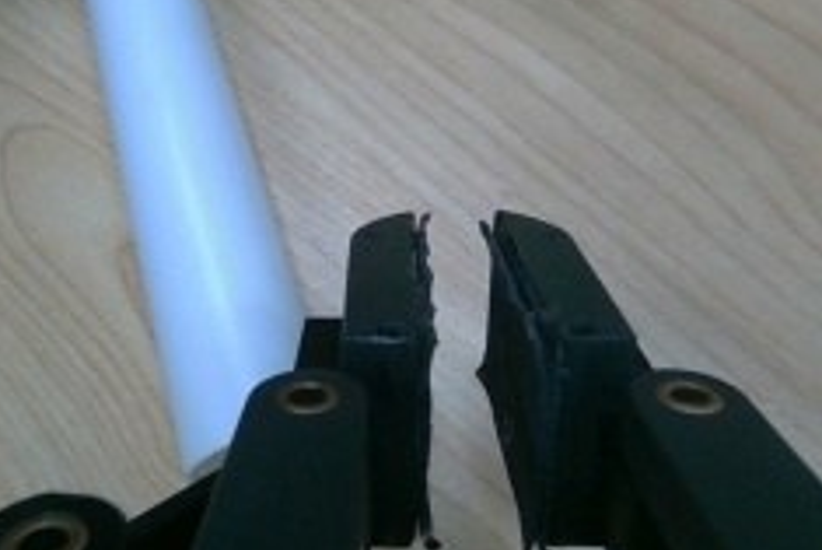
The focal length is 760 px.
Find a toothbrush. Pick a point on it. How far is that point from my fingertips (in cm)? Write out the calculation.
Where the fingertips would meet: at (450, 285), depth: about 11.2 cm
Toothbrush: at (215, 260), depth: about 12.7 cm
Forward = object depth - fingertip depth = 12.7 - 11.2 = 1.5 cm
Right of the fingertips: about -3.8 cm
Down from the fingertips: about -0.3 cm
Total distance = sqrt(forward^2 + right^2 + down^2) = sqrt(1.5^2 + (-3.8)^2 + (-0.3)^2) = 4.1 cm
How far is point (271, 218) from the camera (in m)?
0.14
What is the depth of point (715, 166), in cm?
14.9
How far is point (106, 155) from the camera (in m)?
0.16
